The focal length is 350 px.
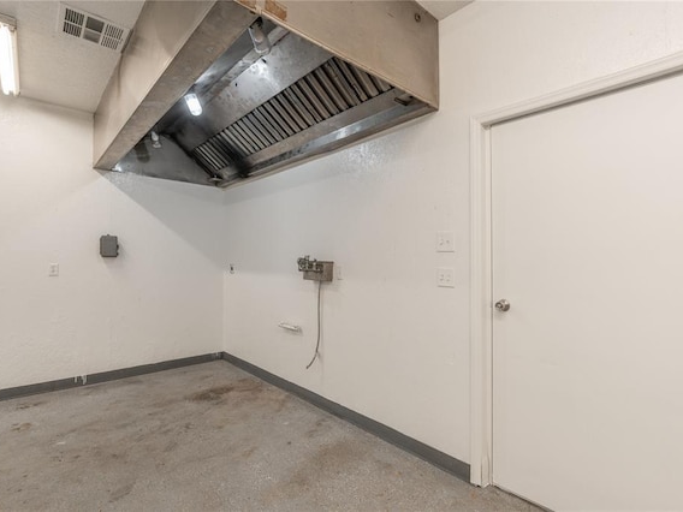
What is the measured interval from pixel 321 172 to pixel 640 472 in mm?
2581

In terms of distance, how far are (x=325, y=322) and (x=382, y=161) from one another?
1.36 m

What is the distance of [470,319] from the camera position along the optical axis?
6.23ft

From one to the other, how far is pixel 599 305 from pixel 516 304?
0.35 meters

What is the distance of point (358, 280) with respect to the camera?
8.48ft

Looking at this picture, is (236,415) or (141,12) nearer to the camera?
(141,12)

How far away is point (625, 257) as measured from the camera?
4.79ft

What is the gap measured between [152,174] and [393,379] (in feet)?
10.9

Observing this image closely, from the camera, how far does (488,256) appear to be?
73.8 inches

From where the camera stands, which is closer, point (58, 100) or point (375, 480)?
point (375, 480)

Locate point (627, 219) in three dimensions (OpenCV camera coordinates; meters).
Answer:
(1.21, -0.16, 1.46)

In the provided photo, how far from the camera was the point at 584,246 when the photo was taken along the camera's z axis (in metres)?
1.57

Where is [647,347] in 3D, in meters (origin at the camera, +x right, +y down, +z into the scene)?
(1.26, 0.38, 1.41)

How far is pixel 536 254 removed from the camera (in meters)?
1.72

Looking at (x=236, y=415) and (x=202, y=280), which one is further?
(x=202, y=280)

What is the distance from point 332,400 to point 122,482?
4.64 ft

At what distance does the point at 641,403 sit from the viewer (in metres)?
1.42

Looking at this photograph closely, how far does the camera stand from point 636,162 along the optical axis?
1438 millimetres

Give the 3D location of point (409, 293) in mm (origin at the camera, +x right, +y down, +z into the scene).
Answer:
(436, 243, 2225)

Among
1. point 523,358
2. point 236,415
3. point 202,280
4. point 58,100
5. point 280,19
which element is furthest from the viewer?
point 202,280

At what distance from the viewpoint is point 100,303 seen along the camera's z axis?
358 cm

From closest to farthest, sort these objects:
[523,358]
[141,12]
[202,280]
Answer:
[523,358], [141,12], [202,280]

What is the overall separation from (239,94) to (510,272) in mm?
2453
